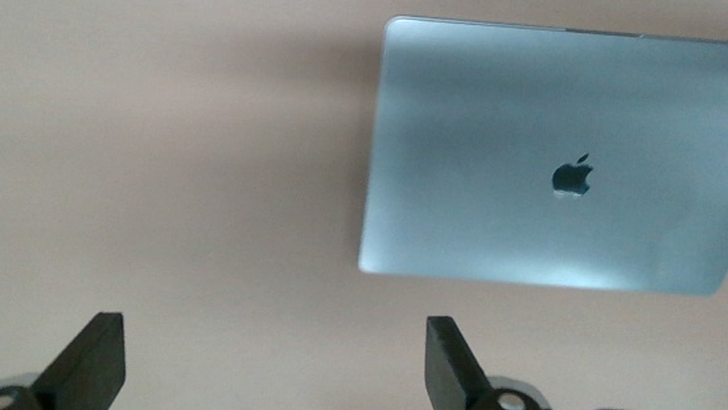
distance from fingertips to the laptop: 29.1 cm
